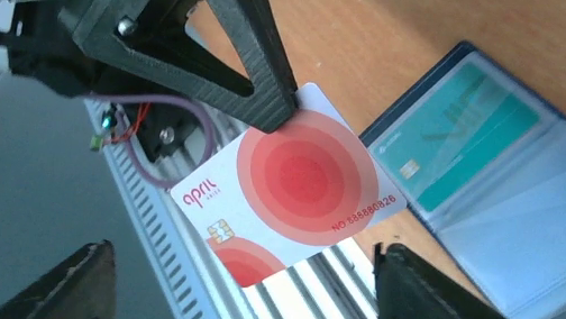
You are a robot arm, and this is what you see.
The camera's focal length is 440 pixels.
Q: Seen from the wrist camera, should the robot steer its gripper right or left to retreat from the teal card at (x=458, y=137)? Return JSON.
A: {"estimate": "left"}
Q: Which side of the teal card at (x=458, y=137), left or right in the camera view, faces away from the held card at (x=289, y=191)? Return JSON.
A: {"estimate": "right"}
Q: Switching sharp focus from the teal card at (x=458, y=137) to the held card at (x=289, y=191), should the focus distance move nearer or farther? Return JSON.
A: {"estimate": "nearer"}
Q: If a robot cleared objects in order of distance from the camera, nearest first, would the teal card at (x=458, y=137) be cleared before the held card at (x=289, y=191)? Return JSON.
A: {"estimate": "no"}
